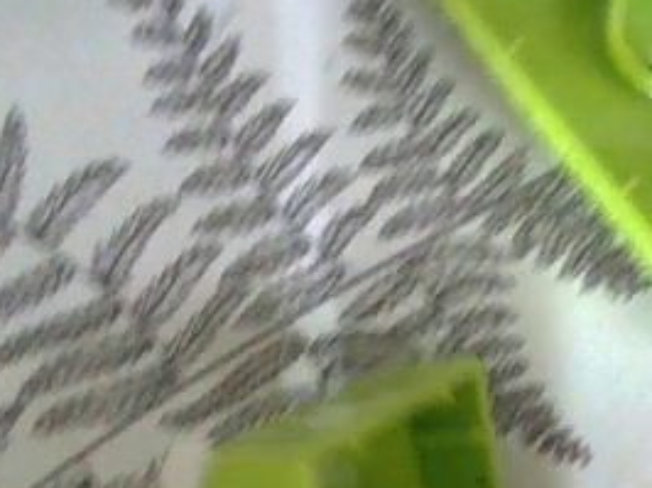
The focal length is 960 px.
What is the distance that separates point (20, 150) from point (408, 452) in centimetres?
4.9

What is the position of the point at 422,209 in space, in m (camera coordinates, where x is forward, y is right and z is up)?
(0.098, 0.010, 0.003)

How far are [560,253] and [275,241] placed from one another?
29mm

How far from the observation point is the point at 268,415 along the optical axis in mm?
99

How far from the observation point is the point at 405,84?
0.097 m

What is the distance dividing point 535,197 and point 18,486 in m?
0.060

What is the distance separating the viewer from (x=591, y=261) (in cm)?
9.7

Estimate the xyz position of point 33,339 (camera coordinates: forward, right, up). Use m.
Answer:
(0.100, -0.029, -0.010)

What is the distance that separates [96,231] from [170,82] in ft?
0.054

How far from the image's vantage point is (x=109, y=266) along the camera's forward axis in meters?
0.099

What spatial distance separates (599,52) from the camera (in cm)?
8.5

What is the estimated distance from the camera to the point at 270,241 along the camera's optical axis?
3.88 inches

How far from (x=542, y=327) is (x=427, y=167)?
0.020 m

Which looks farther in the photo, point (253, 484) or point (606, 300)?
point (606, 300)

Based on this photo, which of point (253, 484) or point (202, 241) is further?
point (202, 241)

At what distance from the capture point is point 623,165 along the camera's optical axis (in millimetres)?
86

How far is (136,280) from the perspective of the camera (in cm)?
9.9

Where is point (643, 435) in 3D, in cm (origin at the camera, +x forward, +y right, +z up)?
(9.8, 3.4, -2.0)

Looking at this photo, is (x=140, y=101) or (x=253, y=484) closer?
(x=253, y=484)

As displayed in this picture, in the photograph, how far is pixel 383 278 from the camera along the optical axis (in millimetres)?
98
